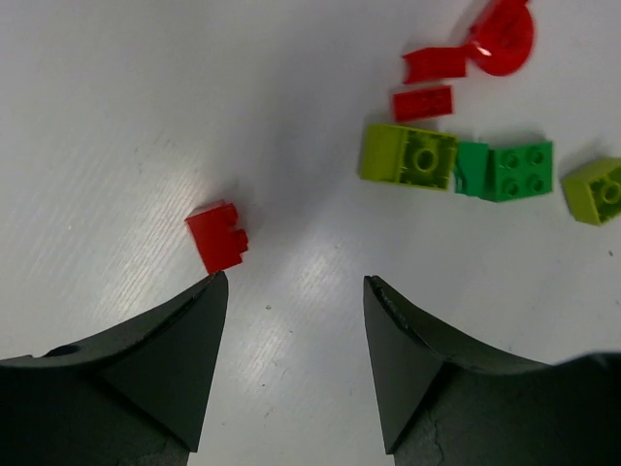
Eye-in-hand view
To nest the green brick @ (506, 171) onto the lime brick @ (408, 155), which horizontal direction must the green brick @ (506, 171) move as the camera sees it: right or left?

Left.

Starting at the lime brick @ (408, 155) and applying the offset to the green brick @ (506, 171) twice, on which side of the green brick @ (506, 171) do you land, right or left?

Right.

If the image is read out row by row starting from the top, is the lime brick @ (408, 155) reached after the small red lego @ (217, 236)?

No.

